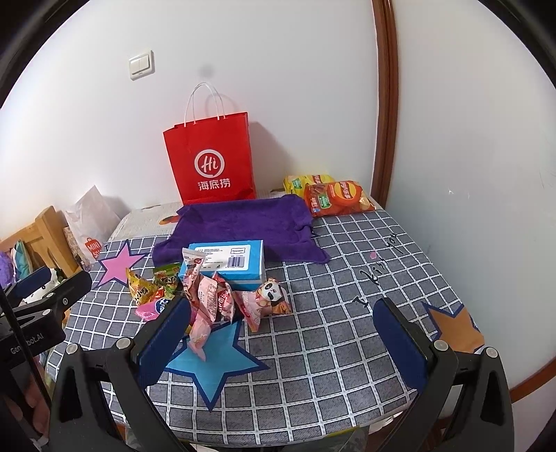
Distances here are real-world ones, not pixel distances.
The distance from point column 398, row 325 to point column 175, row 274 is 0.389 meters.
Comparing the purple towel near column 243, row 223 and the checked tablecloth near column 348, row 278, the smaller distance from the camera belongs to the checked tablecloth.
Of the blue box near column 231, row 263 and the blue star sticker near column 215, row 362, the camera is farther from the blue box.
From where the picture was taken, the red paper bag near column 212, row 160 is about 0.528 meters away.
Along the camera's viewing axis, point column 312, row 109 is 0.596 meters out.
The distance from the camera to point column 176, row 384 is 0.238 meters.
